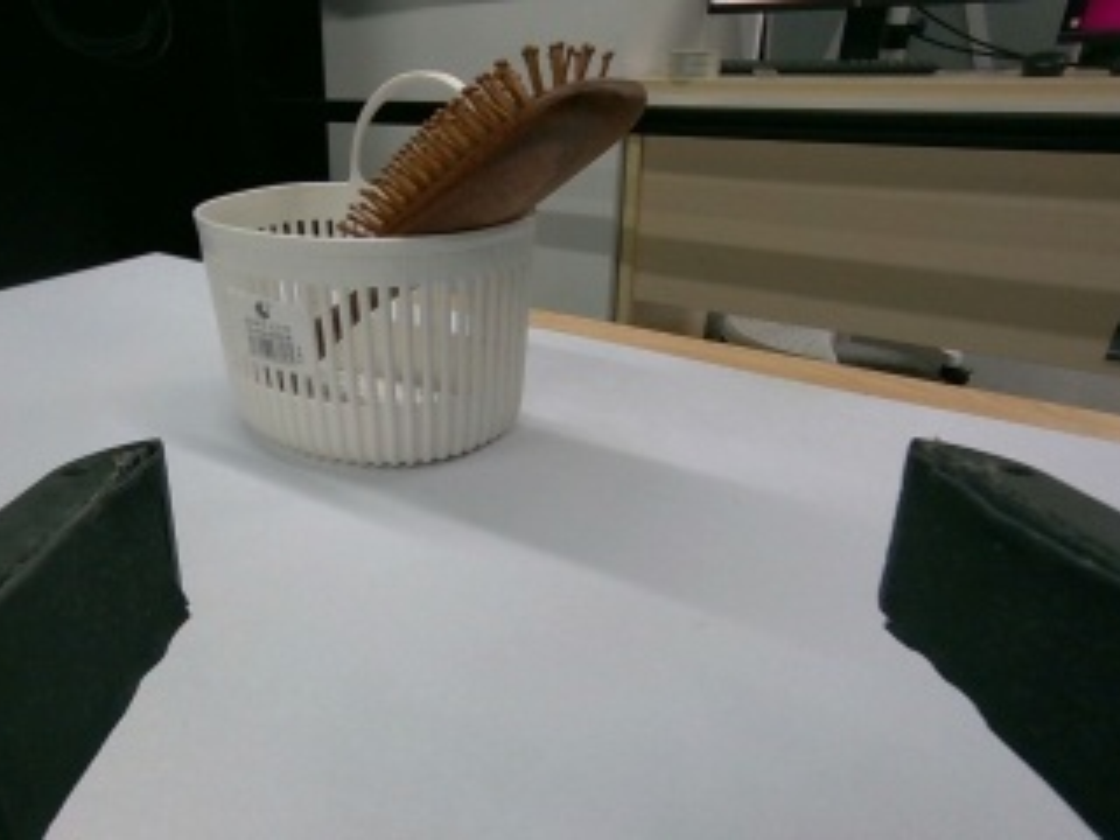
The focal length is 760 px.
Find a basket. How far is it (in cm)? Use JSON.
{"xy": [372, 323], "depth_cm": 29.9}
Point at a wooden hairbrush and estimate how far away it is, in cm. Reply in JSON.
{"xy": [509, 138], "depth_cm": 24.7}
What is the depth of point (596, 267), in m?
1.57
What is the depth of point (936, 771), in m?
0.19
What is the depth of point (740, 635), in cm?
23.1
